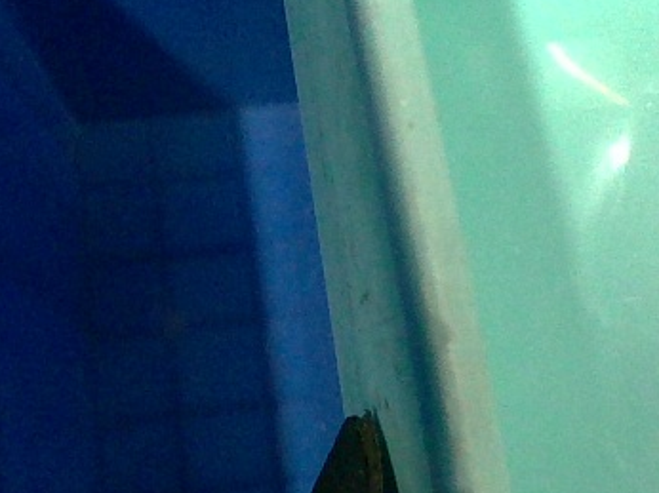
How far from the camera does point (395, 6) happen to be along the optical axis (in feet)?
0.207

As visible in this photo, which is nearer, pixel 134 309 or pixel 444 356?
pixel 444 356

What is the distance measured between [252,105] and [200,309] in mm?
86

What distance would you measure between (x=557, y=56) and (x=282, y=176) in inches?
6.47

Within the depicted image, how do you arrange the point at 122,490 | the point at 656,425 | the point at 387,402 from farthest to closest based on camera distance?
the point at 122,490
the point at 656,425
the point at 387,402

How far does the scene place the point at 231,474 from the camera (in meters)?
0.276

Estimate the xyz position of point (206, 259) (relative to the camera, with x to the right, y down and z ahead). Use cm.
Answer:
(-4.8, 0.6, 30.1)

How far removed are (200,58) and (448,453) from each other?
0.243 m

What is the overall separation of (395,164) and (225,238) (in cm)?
24.5

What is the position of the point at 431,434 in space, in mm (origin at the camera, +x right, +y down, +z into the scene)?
(8, 15, 62)

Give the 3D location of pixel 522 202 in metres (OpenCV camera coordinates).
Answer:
(0.038, -0.009, 0.157)

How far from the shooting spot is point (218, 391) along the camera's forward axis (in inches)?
11.23

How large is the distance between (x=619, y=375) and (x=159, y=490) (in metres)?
0.178

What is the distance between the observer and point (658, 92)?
16.4 cm

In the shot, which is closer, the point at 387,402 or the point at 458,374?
the point at 458,374

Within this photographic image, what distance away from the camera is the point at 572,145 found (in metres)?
0.160

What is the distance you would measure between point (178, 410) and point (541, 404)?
16.7 cm

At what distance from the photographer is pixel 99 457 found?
0.272 m

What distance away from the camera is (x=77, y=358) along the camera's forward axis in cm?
27.2

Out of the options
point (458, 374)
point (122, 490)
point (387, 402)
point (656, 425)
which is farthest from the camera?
point (122, 490)

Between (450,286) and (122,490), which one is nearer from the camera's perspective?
(450,286)

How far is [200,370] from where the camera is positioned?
287 mm

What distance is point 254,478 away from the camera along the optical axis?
0.907 ft
